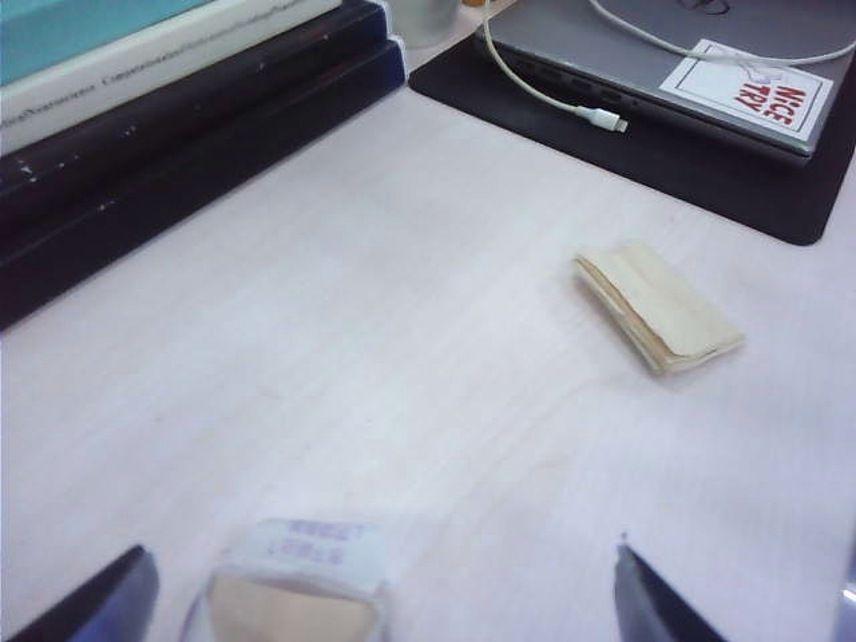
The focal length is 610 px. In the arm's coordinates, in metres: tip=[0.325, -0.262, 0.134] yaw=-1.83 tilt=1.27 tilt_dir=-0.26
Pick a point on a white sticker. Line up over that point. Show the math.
White sticker: pixel (745, 90)
Where the gripper would land: below the picture
Gap right in the picture ≈ 0.198 m
Gap up in the picture ≈ 0.336 m
Picture right, in the arm's axes = (cos(yaw), sin(yaw)) = (cos(-1.83), sin(-1.83)) = (-0.256, -0.967)
Picture up, in the arm's axes = (-sin(yaw), cos(yaw)) = (0.967, -0.256)
Move = gap right · picture right + gap up · picture up = 0.198 · (-0.256, -0.967) + 0.336 · (0.967, -0.256) = (0.274, -0.277) m
Goal = tip + move = (0.325, -0.262) + (0.274, -0.277) = (0.599, -0.539) m
Length of the move = √(0.274² + (-0.277)²) = 0.390 m
Already lined up (within 0.02 m)? 0.390 ≥ 0.02, so no
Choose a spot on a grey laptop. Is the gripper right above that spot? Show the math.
Grey laptop: pixel (629, 55)
Where the gripper would land: below the picture
Gap right in the picture ≈ 0.131 m
Gap up in the picture ≈ 0.372 m
Picture right, in the arm's axes = (cos(yaw), sin(yaw)) = (cos(-1.83), sin(-1.83)) = (-0.256, -0.967)
Picture up, in the arm's axes = (-sin(yaw), cos(yaw)) = (0.967, -0.256)
Move = gap right · picture right + gap up · picture up = 0.131 · (-0.256, -0.967) + 0.372 · (0.967, -0.256) = (0.326, -0.222) m
Goal = tip + move = (0.325, -0.262) + (0.326, -0.222) = (0.651, -0.484) m
Length of the move = √(0.326² + (-0.222)²) = 0.394 m
Lined up (within 0.02 m)? 0.394 ≥ 0.02, so no
